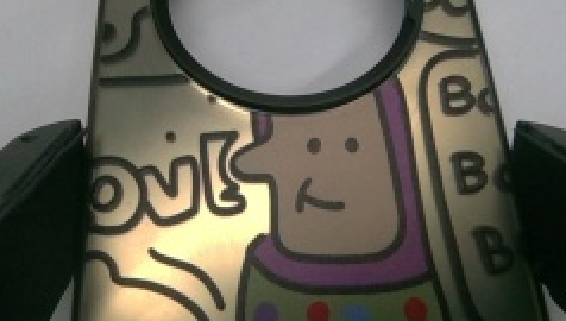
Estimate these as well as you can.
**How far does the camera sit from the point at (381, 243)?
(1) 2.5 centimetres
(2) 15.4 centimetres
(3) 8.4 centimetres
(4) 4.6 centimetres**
(3) 8.4 centimetres

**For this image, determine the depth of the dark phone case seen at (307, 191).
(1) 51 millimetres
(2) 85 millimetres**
(2) 85 millimetres

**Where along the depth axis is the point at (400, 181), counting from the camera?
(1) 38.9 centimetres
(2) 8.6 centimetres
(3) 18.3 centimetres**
(2) 8.6 centimetres

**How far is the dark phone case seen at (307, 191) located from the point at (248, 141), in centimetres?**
1.3 centimetres

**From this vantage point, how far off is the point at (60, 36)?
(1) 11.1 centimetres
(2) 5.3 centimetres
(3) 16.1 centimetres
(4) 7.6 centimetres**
(1) 11.1 centimetres

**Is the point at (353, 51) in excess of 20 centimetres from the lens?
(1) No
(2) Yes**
(1) No

